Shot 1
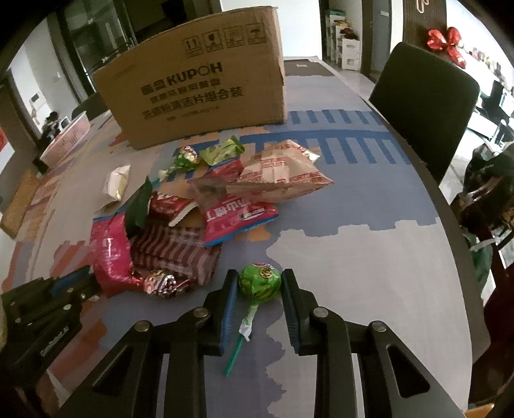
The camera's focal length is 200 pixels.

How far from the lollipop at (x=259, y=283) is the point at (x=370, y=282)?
approximately 3.0 inches
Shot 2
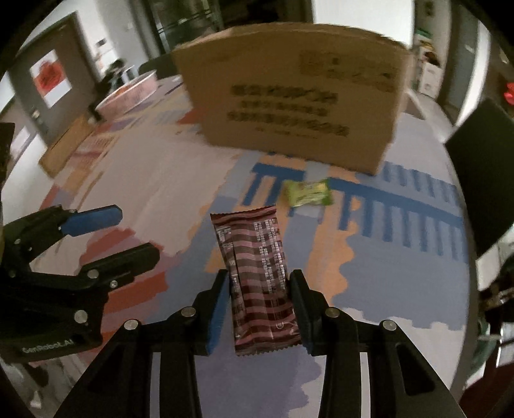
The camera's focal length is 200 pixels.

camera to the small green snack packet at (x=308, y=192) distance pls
approximately 7.3 inches
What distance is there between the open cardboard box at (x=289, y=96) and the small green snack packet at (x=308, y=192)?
approximately 3.7 inches
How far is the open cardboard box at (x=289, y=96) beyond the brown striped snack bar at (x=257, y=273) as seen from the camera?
approximately 1.6 inches
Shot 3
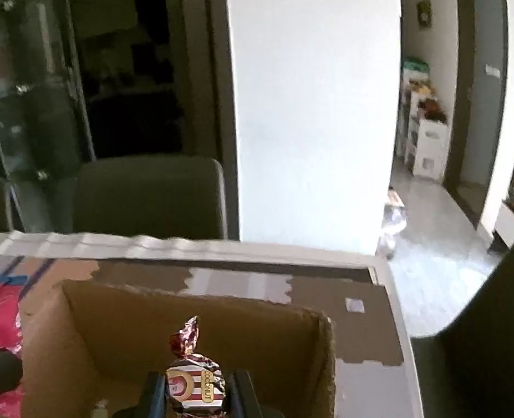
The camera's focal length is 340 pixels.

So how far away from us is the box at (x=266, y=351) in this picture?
approximately 10.2 inches
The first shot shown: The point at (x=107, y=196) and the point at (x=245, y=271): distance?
approximately 7.4 inches
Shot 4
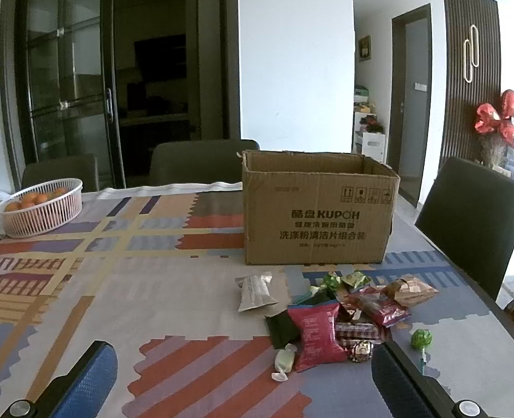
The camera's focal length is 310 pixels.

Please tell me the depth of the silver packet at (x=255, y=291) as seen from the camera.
approximately 14.7 inches
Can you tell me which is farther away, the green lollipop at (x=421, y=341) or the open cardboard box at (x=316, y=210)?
the open cardboard box
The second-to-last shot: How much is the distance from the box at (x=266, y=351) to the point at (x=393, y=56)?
approximately 46.4 inches
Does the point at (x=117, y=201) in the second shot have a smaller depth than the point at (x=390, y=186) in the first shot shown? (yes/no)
no
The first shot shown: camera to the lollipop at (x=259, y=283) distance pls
approximately 4.2 inches
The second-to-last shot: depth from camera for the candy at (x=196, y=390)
approximately 3.9 inches
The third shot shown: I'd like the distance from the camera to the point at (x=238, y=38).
approximately 44.5 inches
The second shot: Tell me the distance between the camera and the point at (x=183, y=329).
approximately 2.5 inches
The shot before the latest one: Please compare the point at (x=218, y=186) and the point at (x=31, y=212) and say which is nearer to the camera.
the point at (x=218, y=186)
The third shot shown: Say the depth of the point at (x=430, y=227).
approximately 91.9 inches
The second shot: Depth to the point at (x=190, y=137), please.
approximately 11.4 inches
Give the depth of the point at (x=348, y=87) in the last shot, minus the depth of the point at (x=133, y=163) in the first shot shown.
50.4 inches
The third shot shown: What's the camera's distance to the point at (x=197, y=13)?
approximately 48.3 inches
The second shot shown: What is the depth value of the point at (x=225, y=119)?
approximately 8.3 inches
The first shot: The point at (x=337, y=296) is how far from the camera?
approximately 4.6 inches
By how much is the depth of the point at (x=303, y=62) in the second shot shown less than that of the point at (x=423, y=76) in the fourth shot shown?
105.8 inches
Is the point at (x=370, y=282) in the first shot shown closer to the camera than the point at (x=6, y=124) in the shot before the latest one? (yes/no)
yes
